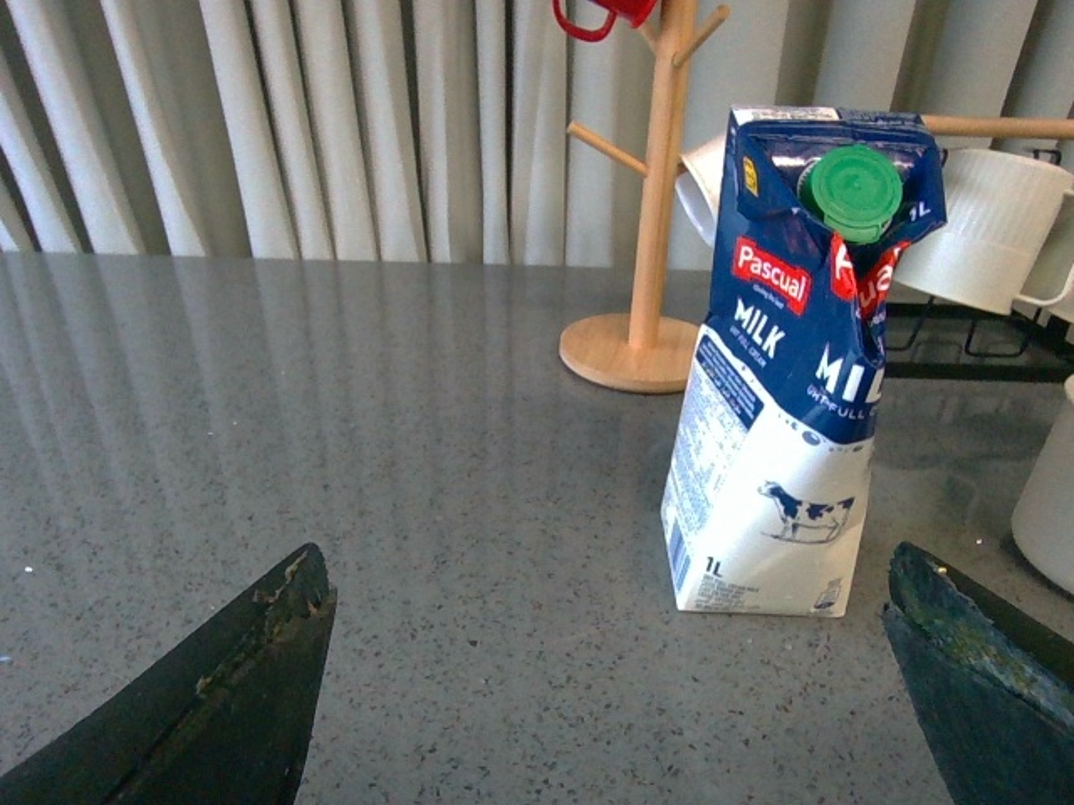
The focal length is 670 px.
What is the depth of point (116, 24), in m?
0.600
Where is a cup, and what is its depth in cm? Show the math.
Position in the image: (1004, 197)
Opposite edges: (966, 304), (1004, 152)
Apparent span = sqrt((1004 - 966)^2 + (304 - 152)^2) = 157 px
True span: about 9.8 cm
Distance from the camera = focal length * true span / apparent span = 670 * 9.8 / 157 = 41.8 cm
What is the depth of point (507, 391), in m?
0.481
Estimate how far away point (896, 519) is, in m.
0.361
